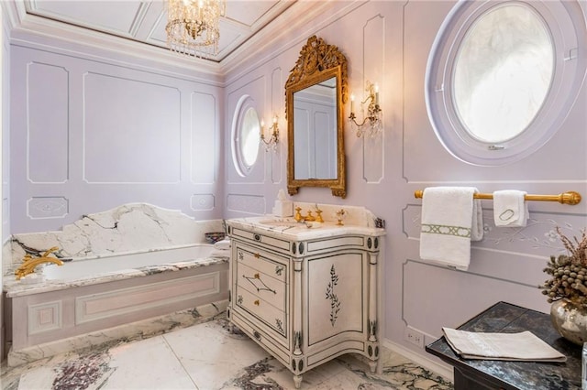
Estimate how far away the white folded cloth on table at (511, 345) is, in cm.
96.6
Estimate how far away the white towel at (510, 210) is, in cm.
147.9
